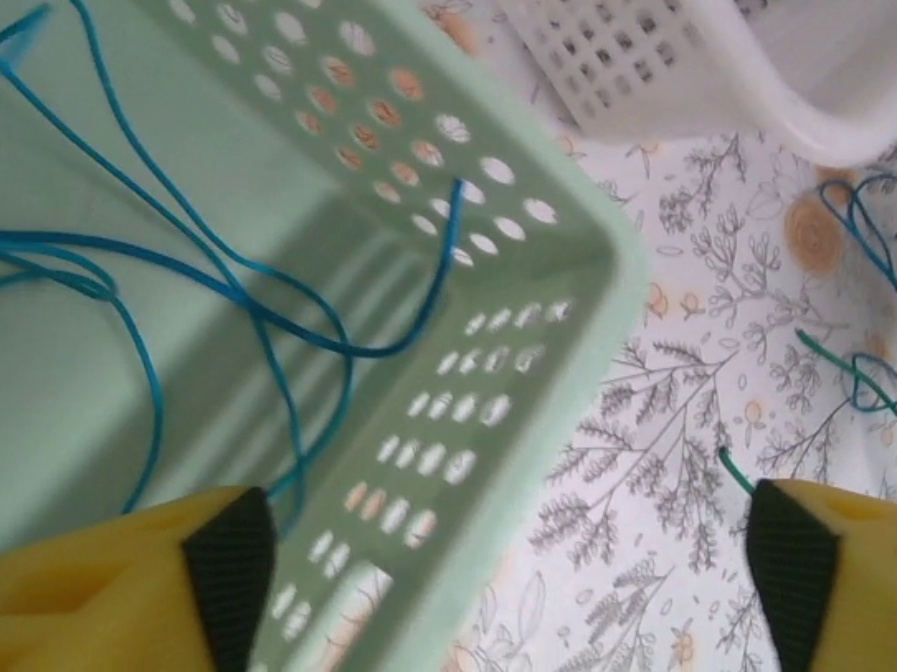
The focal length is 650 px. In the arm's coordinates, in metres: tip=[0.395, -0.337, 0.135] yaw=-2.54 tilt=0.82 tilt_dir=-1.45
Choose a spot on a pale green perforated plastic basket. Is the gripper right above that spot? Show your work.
Pale green perforated plastic basket: at (314, 114)
Spot straight below the gripper: (382, 487)
Offset right in the image: about -0.020 m
Offset up in the image: about 0.098 m
Image right, in the arm's axes = (cos(yaw), sin(yaw)) = (cos(-2.54), sin(-2.54)) = (-0.824, -0.566)
Image up, in the arm's axes = (-sin(yaw), cos(yaw)) = (0.566, -0.824)
Move = offset right * image right + offset up * image up = -0.020 * (-0.824, -0.566) + 0.098 * (0.566, -0.824) = (0.072, -0.069) m
Goal = tip + move = (0.395, -0.337) + (0.072, -0.069) = (0.467, -0.406) m
Length of the move = sqrt(0.072^2 + (-0.069)^2) = 0.100 m
Lined up (within 0.02 m)? 0.100 >= 0.02, so no
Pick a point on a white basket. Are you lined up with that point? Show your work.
White basket: at (816, 12)
Spot straight below the gripper: (382, 487)
Offset right in the image: about 0.201 m
Offset up in the image: about 0.201 m
Image right, in the arm's axes = (cos(yaw), sin(yaw)) = (cos(-2.54), sin(-2.54)) = (-0.824, -0.566)
Image up, in the arm's axes = (-sin(yaw), cos(yaw)) = (0.566, -0.824)
Move = offset right * image right + offset up * image up = 0.201 * (-0.824, -0.566) + 0.201 * (0.566, -0.824) = (-0.052, -0.279) m
Goal = tip + move = (0.395, -0.337) + (-0.052, -0.279) = (0.343, -0.616) m
Length of the move = sqrt((-0.052)^2 + (-0.279)^2) = 0.284 m
Lined up (within 0.02 m)? 0.284 >= 0.02, so no
